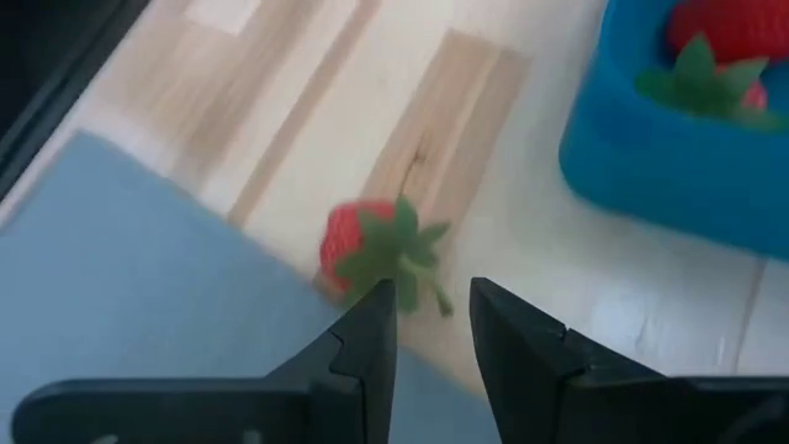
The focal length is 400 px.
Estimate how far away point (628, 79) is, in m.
0.147
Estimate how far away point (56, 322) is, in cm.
14.9
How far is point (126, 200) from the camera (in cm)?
16.1
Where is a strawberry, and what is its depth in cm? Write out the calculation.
Pixel: (376, 247)
Opposite edges: (321, 260), (436, 255)
Span in pixels = √((436 - 321)² + (260 - 255)²) = 115 px
Physical span ≈ 4.0 cm
Distance from the camera = focal length × physical span / span in pixels = 400 × 4.0 / 115 = 13.9 cm
